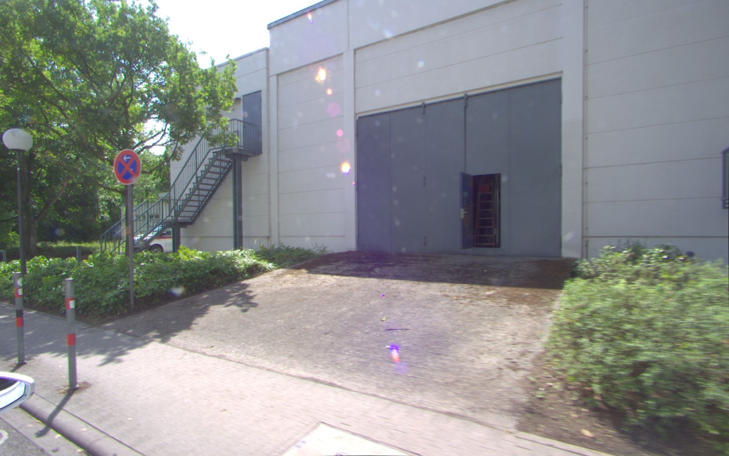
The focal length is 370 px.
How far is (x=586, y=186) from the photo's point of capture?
856cm

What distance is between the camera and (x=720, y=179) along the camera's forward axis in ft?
24.2

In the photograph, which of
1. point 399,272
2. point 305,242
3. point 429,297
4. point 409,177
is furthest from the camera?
point 305,242

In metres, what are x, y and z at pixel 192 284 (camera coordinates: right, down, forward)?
(-3.50, 0.96, 7.55)

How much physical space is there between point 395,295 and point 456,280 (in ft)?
4.75

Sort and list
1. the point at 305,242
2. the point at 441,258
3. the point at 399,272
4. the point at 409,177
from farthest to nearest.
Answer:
the point at 305,242, the point at 409,177, the point at 441,258, the point at 399,272

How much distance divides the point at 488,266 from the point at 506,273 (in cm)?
79

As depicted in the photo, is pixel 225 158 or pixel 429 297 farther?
pixel 225 158

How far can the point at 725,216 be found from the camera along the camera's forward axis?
7321mm

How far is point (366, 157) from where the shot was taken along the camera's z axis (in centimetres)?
1175

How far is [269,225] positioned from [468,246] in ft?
24.9

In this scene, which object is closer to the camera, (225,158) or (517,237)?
(517,237)

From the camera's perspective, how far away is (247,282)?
825 cm

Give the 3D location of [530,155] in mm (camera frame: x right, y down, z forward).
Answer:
(4099, -1896, 9213)

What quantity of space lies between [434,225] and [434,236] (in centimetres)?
30

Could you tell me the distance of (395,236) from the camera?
1124cm

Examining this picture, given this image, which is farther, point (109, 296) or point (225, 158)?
point (225, 158)

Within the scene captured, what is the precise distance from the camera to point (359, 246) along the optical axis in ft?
39.0

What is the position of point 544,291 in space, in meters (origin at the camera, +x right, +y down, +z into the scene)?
(2.86, 0.86, 5.93)

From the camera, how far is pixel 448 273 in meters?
7.76

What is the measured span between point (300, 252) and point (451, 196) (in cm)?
457

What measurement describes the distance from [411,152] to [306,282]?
5.23 m

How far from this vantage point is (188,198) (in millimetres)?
16416
